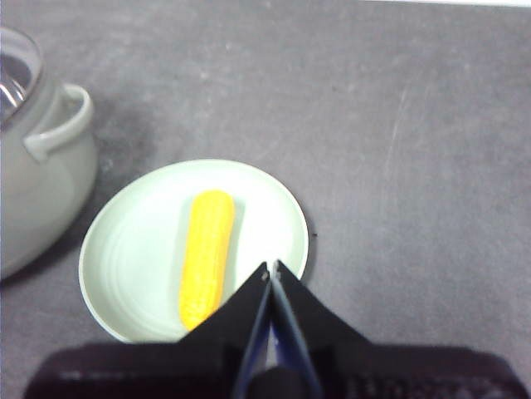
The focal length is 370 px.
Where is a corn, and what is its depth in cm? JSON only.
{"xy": [212, 207], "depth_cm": 34.1}
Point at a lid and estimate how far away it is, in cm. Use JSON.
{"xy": [21, 62], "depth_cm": 35.3}
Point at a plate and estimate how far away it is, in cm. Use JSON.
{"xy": [133, 247], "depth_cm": 35.8}
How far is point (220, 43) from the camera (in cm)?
60.1
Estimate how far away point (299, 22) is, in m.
0.640
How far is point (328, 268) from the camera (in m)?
0.347
